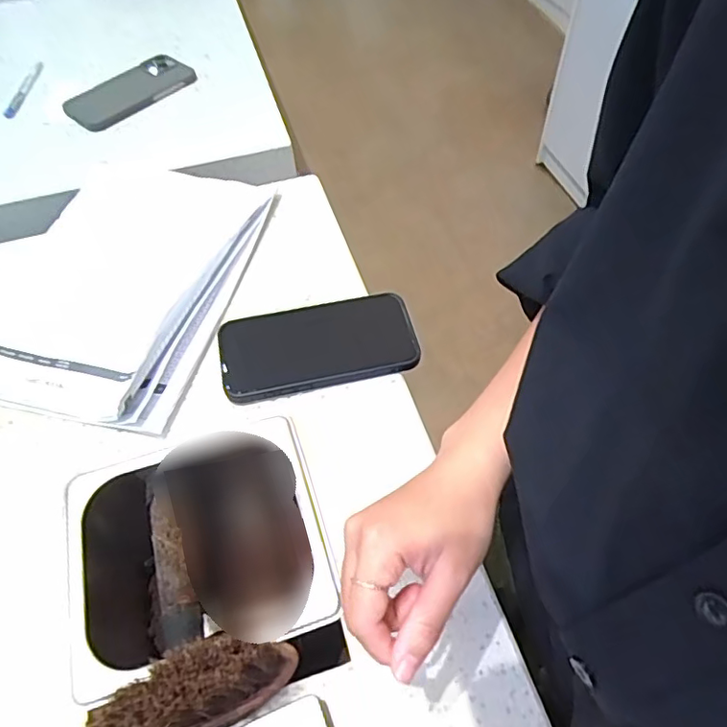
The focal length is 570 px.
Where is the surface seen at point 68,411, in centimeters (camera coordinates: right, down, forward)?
(-23.5, 3.9, 45.4)

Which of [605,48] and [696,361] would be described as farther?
[605,48]

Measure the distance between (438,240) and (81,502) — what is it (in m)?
1.209

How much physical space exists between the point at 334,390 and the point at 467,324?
102.6cm

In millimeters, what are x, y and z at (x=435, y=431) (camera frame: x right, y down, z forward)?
(155, 145, 1220)

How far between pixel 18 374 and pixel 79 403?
0.208 feet

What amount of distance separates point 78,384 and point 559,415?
38.4 cm

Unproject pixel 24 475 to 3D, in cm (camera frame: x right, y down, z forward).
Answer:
(-25.9, 8.5, 43.5)

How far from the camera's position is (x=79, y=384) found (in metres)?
0.463

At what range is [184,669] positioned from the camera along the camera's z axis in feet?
0.932

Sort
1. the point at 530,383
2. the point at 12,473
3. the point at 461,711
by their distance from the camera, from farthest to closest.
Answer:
the point at 12,473 > the point at 461,711 > the point at 530,383

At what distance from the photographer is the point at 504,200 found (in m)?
1.574

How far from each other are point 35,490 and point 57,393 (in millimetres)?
79

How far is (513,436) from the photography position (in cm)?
26.2

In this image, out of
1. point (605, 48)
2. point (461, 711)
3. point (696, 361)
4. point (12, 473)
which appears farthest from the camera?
point (605, 48)

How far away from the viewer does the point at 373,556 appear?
0.875 ft

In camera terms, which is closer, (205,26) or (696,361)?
(696,361)

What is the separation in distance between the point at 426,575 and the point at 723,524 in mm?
148

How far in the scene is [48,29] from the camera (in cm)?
81.3

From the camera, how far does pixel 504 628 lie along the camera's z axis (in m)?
0.359

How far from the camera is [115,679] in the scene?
1.129 ft

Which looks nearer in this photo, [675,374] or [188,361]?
[675,374]

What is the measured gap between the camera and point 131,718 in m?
0.272
